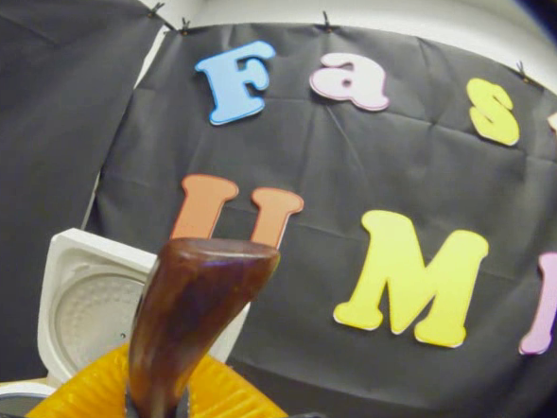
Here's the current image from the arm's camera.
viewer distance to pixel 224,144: 819 millimetres
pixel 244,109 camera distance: 849 millimetres
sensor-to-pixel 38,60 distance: 614 millimetres
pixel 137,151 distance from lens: 808 millimetres
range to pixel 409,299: 664 millimetres
